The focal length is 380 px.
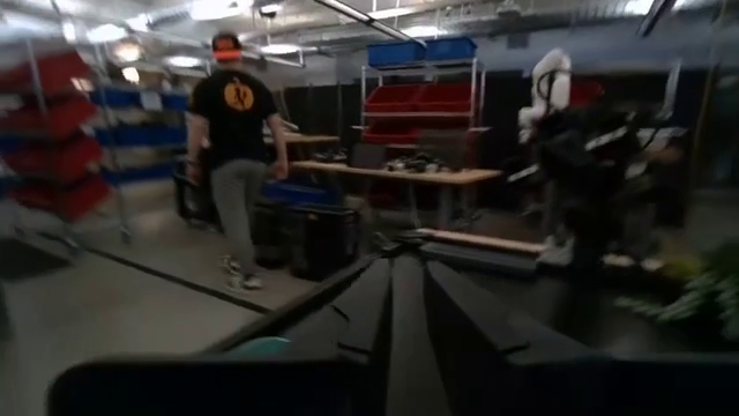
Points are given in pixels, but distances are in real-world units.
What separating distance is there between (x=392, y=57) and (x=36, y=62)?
9.419 ft

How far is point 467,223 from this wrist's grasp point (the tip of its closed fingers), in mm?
3416

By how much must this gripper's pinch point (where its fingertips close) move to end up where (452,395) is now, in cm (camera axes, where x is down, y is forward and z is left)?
(2.1, -2.8, -0.8)

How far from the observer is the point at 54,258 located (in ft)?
10.481

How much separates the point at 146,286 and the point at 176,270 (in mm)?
298

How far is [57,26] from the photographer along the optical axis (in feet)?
12.033

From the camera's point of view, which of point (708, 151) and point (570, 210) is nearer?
point (570, 210)

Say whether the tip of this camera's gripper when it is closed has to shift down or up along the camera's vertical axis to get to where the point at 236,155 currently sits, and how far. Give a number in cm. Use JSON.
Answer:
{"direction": "up", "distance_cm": 36.4}

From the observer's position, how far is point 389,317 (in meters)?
0.082

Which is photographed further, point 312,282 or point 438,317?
point 312,282

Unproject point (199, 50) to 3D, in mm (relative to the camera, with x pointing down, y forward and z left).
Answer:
(-2068, 4770, 2220)

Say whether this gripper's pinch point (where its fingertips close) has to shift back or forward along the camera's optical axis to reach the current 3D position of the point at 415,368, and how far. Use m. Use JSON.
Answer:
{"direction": "forward", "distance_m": 0.314}

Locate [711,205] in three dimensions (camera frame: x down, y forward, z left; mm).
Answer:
(-58, 3466, -3185)

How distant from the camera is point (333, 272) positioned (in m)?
2.711

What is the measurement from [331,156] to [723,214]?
12.448 feet

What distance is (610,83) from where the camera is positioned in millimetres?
3281

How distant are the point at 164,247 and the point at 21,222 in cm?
153.1

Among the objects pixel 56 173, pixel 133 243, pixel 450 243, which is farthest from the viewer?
pixel 133 243

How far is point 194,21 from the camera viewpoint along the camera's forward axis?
4512 mm

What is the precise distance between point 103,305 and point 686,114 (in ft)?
15.115

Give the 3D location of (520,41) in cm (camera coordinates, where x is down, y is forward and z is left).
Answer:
(-160.4, 350.0, -139.7)

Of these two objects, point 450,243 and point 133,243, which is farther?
point 133,243

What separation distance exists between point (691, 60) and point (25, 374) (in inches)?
192.35

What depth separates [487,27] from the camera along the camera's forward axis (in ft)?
11.767

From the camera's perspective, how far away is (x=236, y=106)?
2239mm

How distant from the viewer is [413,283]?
65.8 centimetres

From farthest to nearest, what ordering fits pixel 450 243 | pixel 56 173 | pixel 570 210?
pixel 56 173 > pixel 450 243 > pixel 570 210
